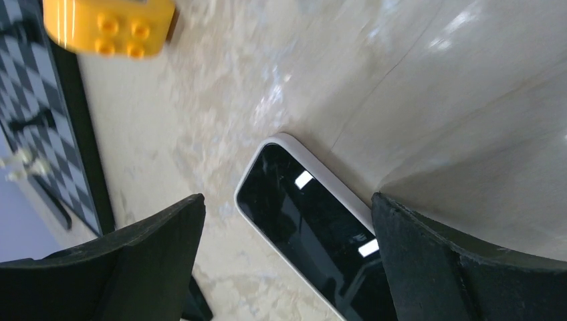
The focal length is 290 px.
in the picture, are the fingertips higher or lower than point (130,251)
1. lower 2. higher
2. higher

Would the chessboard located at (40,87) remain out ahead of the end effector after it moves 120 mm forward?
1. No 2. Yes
2. Yes

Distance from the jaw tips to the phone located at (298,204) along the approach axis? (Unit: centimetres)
1.5 cm

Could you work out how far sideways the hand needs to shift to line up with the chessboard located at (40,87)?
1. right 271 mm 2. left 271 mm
2. left 271 mm

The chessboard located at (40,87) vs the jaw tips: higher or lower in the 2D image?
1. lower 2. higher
2. higher

